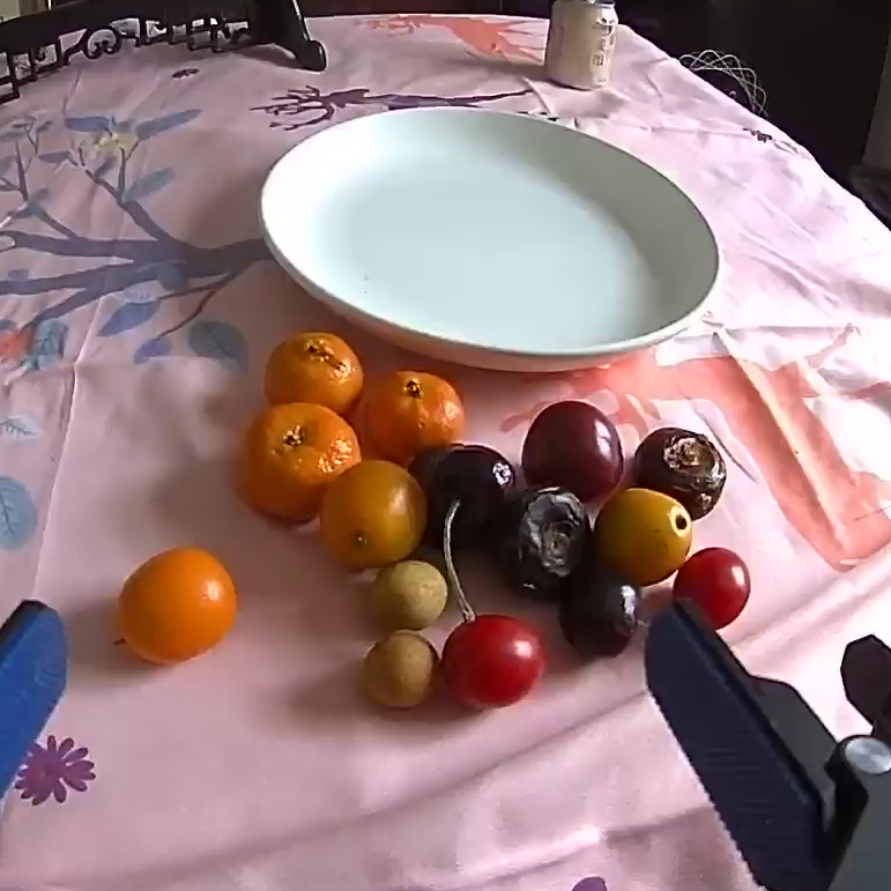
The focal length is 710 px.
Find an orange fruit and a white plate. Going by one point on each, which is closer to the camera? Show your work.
Orange fruit: at (297, 447), depth: about 25.1 cm
White plate: at (483, 239), depth: about 39.5 cm
Comparison: 25.1 < 39.5
Answer: orange fruit
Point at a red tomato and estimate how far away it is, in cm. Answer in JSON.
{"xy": [714, 578], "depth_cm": 22.0}
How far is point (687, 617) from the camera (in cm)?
9.8
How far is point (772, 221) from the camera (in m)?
0.431
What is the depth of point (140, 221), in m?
0.415
